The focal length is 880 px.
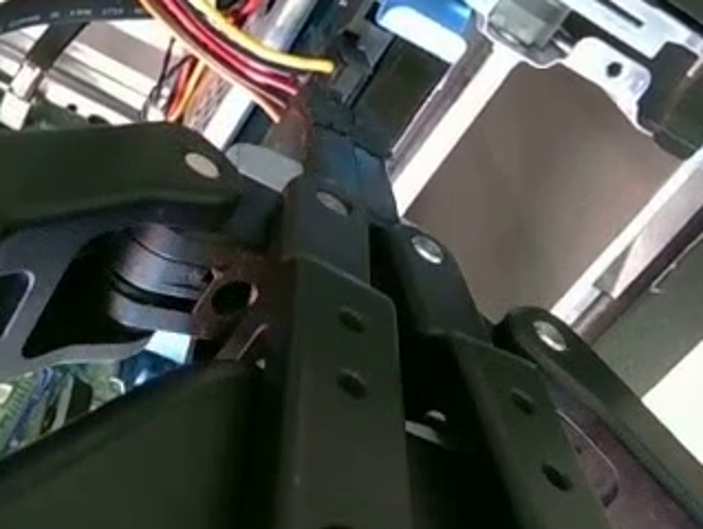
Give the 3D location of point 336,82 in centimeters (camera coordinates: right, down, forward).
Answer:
(-0.3, -3.4, 16.4)

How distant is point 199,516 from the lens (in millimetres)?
71

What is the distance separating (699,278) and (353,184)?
0.255ft

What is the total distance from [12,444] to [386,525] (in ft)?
1.200

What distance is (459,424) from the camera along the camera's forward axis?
0.096m

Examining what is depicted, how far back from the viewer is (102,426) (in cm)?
7.3

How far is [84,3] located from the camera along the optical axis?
0.191 metres

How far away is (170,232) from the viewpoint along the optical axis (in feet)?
0.357

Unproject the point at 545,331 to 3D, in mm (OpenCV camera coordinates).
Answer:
(26, 9, 123)

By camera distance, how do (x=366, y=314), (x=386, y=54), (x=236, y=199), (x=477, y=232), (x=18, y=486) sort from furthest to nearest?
(x=477, y=232)
(x=386, y=54)
(x=236, y=199)
(x=366, y=314)
(x=18, y=486)

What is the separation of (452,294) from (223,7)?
5.03 inches

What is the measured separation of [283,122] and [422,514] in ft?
0.287

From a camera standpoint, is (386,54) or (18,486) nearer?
(18,486)

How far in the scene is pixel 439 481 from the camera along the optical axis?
8.9 centimetres

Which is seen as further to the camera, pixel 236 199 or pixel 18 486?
pixel 236 199

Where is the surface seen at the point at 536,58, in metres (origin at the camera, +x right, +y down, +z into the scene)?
(0.035, -0.039, 0.168)

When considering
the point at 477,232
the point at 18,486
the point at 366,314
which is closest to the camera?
the point at 18,486

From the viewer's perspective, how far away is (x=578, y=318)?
187mm

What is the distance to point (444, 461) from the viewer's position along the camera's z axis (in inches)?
3.63

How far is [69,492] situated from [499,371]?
5.1 centimetres

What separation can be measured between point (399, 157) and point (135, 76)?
17.2 cm

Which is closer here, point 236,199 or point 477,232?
point 236,199

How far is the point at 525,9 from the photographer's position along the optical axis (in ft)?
0.557
